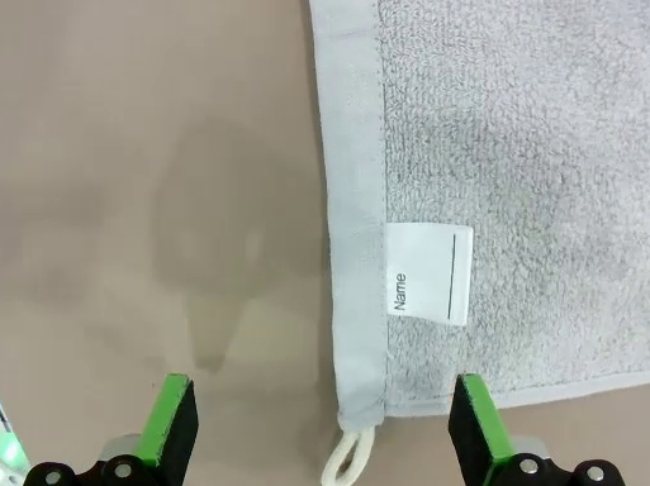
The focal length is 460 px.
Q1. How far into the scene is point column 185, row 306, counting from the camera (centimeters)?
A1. 14.5 cm

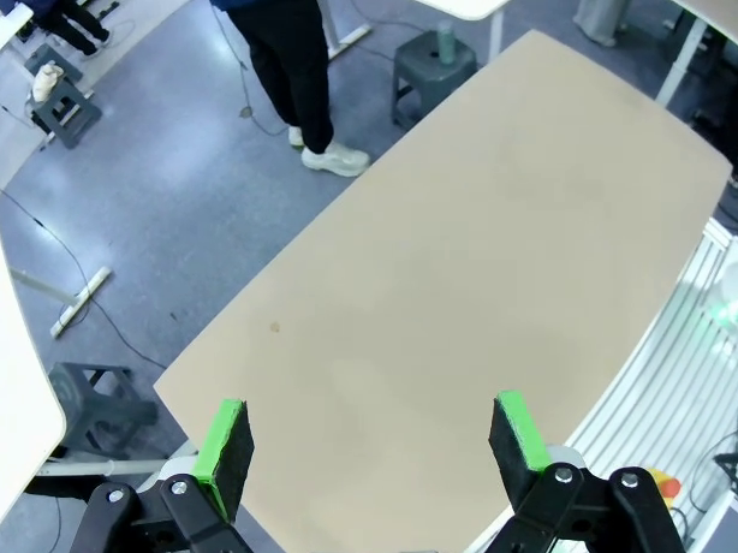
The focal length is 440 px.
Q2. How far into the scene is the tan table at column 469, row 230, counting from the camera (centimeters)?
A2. 76.9 cm

